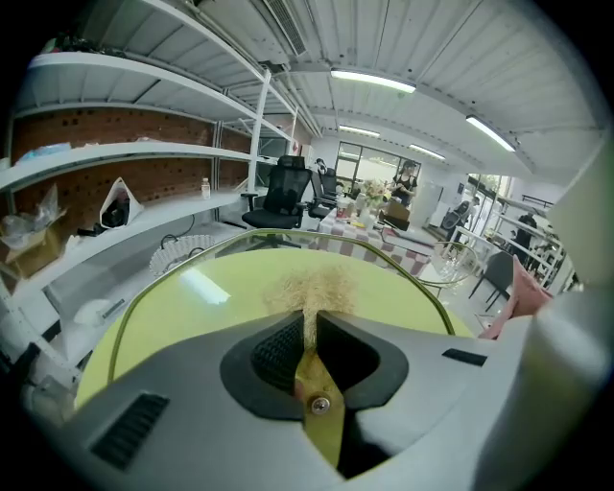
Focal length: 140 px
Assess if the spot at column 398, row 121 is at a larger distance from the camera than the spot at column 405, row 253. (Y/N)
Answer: Y.
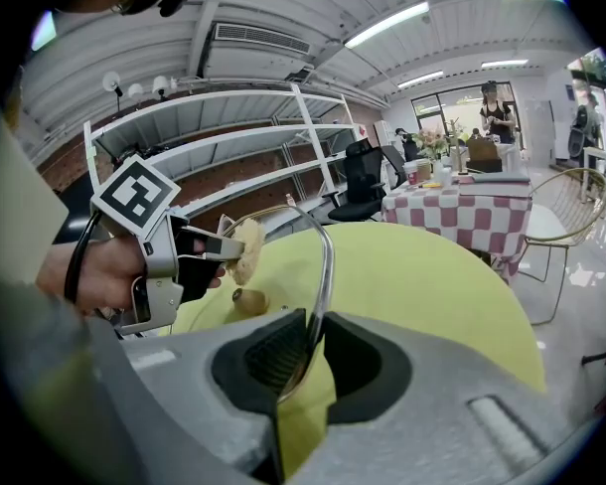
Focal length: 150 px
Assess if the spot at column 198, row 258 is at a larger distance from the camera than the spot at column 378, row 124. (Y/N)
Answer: N.
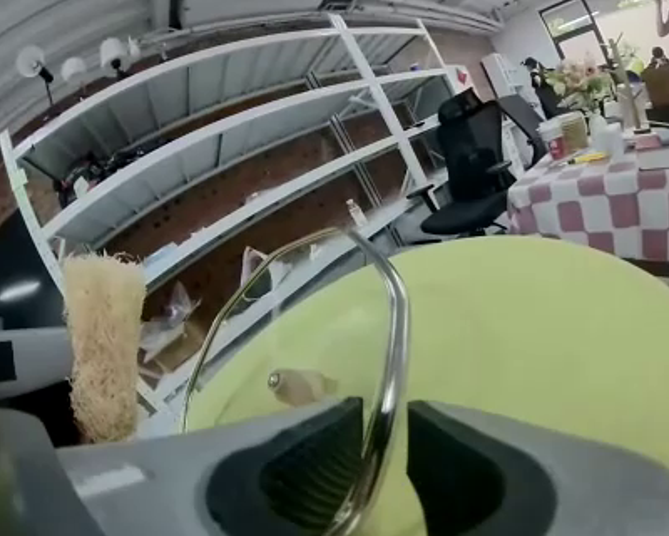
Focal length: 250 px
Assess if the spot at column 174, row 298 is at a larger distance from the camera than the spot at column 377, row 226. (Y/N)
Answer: N.
